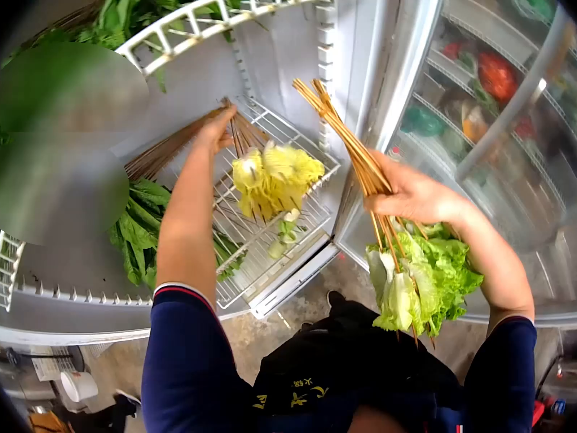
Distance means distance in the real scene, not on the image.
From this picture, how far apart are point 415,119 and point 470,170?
1.527 feet

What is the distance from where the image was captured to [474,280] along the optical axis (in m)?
0.198

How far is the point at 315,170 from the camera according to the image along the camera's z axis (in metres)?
0.376

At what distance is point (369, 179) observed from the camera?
9.94 inches

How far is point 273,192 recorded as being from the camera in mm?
386

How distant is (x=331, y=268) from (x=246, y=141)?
3.701 ft

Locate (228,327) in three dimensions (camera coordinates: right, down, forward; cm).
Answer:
(-40.2, 73.6, 131.0)

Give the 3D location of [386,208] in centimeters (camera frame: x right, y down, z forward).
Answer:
(10.4, -0.8, 22.1)

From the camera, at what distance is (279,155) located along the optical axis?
0.372m

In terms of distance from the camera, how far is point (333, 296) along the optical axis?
1313 millimetres

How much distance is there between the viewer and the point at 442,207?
19.1 cm

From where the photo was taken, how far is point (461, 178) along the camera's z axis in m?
1.067

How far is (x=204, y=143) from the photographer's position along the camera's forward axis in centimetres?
34.1

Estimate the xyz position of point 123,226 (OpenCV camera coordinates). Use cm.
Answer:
(-27.5, 1.7, 29.3)
